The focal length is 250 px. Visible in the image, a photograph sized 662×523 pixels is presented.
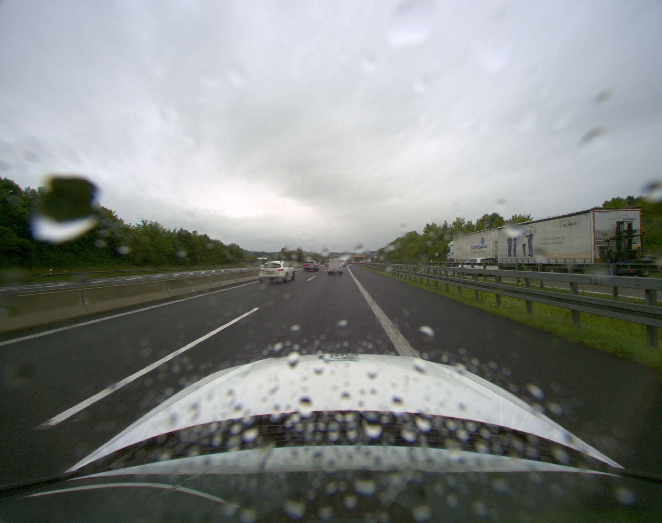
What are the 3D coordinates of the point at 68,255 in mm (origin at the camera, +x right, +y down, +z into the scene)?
(-37470, -650, 34741)

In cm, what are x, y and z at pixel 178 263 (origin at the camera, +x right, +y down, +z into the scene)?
(-4042, 84, 6366)

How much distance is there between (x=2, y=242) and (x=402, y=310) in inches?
1703

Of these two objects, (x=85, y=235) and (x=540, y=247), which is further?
(x=85, y=235)

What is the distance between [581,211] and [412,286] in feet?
35.0

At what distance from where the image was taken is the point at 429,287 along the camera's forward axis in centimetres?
1409

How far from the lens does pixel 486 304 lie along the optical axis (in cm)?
853

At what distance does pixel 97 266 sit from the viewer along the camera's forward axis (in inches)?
1541

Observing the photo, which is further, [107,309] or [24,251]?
[24,251]

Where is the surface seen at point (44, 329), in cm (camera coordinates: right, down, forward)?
(-699, 164, 596)

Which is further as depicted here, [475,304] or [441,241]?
[441,241]

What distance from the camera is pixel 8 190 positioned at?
29157mm

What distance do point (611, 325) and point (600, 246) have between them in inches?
408

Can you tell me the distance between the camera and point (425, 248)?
67.3 metres

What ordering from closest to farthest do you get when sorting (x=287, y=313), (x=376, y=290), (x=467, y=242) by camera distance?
(x=287, y=313)
(x=376, y=290)
(x=467, y=242)

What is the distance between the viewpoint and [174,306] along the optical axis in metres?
8.97

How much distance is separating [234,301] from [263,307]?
215cm

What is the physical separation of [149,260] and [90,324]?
182 ft

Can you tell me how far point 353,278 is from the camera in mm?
21510

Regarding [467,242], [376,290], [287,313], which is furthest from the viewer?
[467,242]

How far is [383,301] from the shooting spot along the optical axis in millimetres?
8924

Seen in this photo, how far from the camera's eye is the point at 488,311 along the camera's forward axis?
7.02 m

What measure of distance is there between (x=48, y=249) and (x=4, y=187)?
7974 mm
